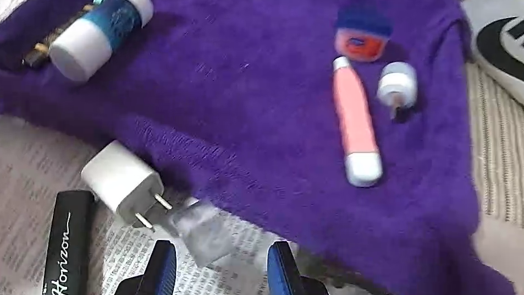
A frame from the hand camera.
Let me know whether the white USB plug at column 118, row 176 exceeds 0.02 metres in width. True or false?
True
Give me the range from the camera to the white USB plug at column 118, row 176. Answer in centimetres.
Roughly 14.8 centimetres
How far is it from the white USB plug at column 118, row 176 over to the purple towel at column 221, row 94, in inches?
Roughly 3.3 inches
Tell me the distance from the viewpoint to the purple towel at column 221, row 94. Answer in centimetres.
Roughly 19.9 centimetres
